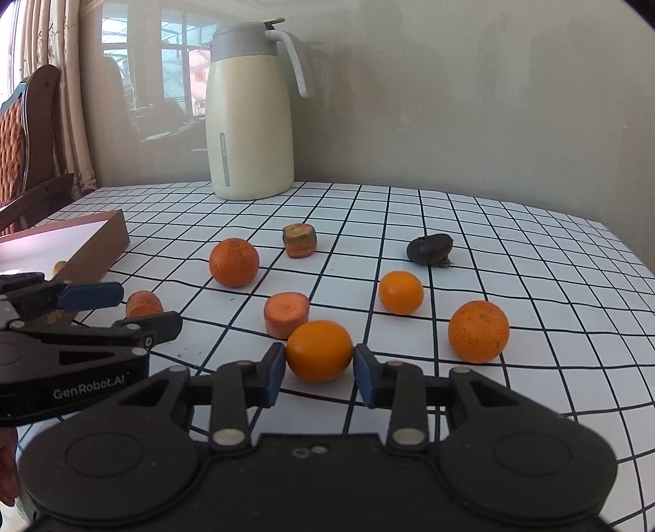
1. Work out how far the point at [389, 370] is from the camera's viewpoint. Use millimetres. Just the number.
99
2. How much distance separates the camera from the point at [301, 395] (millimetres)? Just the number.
158
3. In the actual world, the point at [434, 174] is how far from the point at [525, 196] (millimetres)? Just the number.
172
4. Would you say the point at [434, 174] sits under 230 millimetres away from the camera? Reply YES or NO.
NO
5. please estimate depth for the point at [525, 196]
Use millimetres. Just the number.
430
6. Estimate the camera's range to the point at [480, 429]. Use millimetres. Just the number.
55
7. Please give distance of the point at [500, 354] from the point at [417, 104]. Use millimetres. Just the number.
406
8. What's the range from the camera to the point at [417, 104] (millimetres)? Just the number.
411
